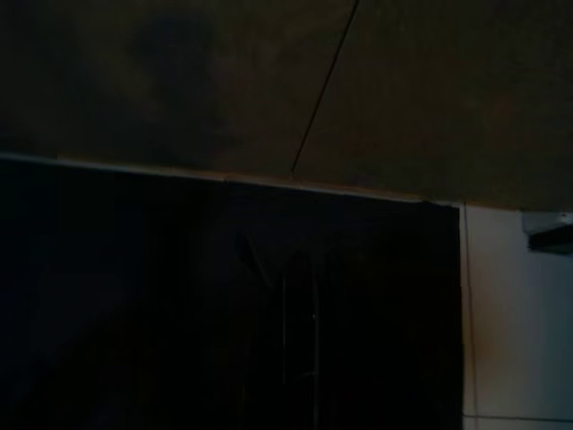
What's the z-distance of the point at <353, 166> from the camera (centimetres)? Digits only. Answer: 57.2
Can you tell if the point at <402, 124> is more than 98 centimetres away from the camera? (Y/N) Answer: N
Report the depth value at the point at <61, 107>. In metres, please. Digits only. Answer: 0.457
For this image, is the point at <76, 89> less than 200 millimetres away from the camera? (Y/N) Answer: N
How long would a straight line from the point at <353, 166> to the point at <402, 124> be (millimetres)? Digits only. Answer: 142
